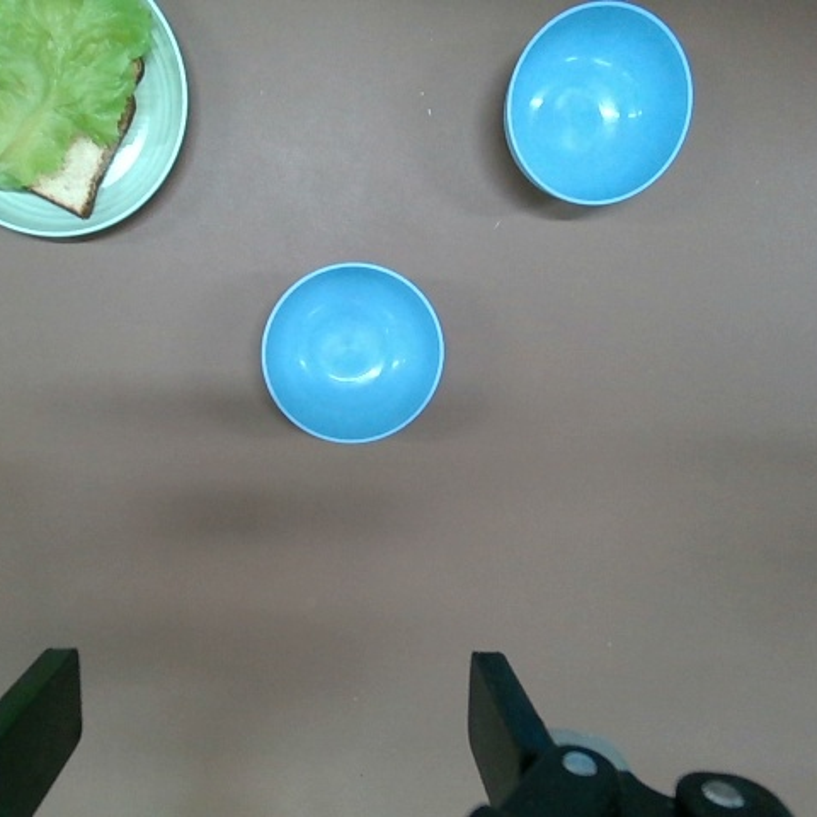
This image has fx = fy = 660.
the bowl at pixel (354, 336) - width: 13.4 cm
